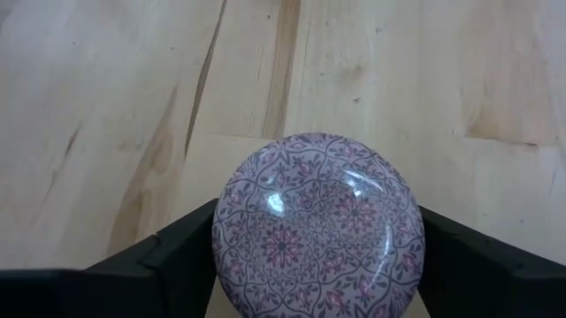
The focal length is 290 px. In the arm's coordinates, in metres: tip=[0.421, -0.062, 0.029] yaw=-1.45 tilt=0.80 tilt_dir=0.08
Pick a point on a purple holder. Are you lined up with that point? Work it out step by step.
Purple holder: at (319, 230)
Going straight down, the gripper lands at: (312, 211)
Offset right in the picture ≈ -0.002 m
Offset up in the picture ≈ -0.013 m
Picture right, in the arm's axes = (cos(yaw), sin(yaw)) = (cos(-1.45), sin(-1.45)) = (0.121, -0.993)
Picture up, in the arm's axes = (-sin(yaw), cos(yaw)) = (0.993, 0.121)
Move = offset right × picture right + offset up × picture up = -0.002 × (0.121, -0.993) + (-0.013) × (0.993, 0.121) = (-0.013, 0.000) m
Target = tip + move = (0.421, -0.062) + (-0.013, 0.000) = (0.408, -0.062) m
Length of the move = √((-0.013)² + 0.000²) = 0.013 m
Lined up (within 0.02 m)? 0.013 < 0.02, so yes
